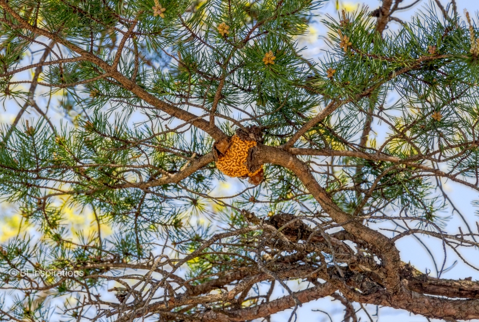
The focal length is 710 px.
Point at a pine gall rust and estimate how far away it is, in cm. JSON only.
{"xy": [236, 159], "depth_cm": 88.3}
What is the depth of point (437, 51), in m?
0.751
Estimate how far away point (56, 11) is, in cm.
80.0
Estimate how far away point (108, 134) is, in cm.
97.7
